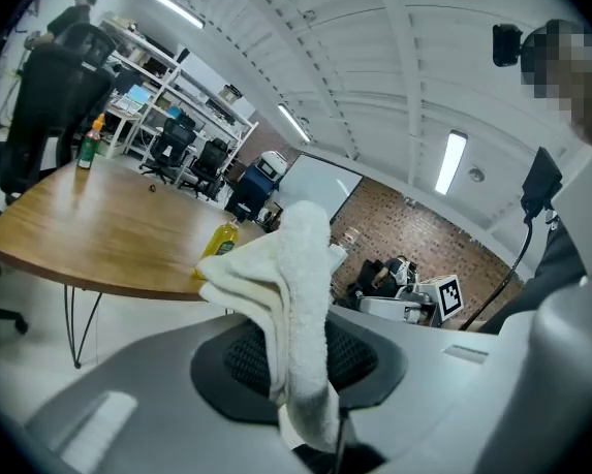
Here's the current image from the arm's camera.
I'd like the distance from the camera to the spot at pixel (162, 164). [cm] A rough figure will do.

~186 cm.

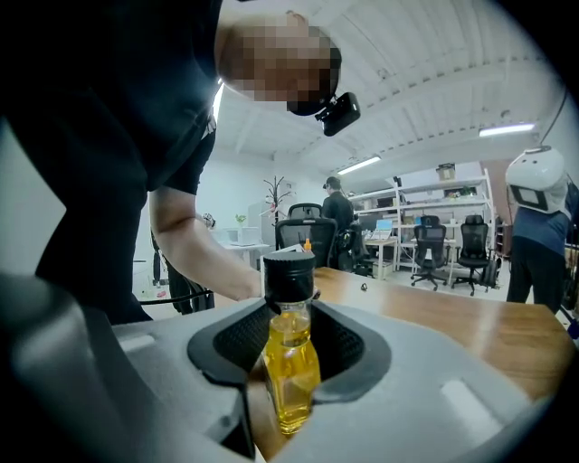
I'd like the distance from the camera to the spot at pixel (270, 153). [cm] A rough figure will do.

~321 cm.

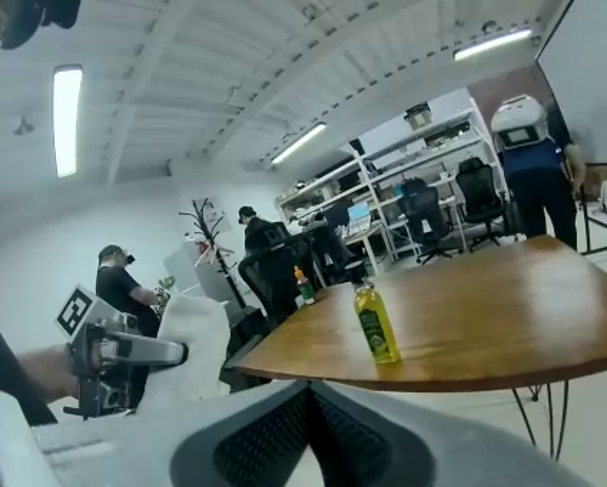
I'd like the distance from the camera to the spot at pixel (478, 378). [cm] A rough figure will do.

~23 cm.

